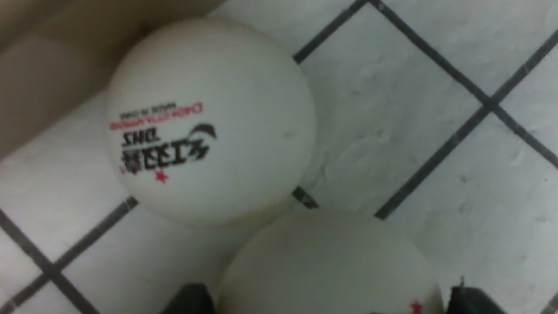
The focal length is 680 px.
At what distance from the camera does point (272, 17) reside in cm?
16.3

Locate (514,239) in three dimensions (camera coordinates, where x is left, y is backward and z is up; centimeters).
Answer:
(-5.1, -14.6, -1.8)

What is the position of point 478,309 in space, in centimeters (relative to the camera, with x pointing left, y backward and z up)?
(-3.0, -10.3, -2.3)

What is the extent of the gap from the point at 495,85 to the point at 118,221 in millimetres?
91

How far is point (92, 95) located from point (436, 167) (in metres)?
0.08

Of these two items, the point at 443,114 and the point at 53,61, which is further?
the point at 443,114

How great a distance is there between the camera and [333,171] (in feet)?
0.49

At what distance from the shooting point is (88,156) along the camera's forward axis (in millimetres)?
149

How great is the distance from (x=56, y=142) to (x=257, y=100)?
0.181 feet

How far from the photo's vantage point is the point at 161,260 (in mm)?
142

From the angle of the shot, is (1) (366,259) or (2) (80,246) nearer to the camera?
(1) (366,259)

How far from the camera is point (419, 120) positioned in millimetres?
155

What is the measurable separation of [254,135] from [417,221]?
0.05m

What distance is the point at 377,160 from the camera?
151mm

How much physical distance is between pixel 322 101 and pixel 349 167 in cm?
1.7

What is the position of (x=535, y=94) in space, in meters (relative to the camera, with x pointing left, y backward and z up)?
(-0.060, -0.158, 0.015)

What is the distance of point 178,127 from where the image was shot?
0.374 ft

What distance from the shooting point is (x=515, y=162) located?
15.2 cm

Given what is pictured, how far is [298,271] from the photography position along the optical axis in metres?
0.11

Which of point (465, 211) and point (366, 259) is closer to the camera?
point (366, 259)
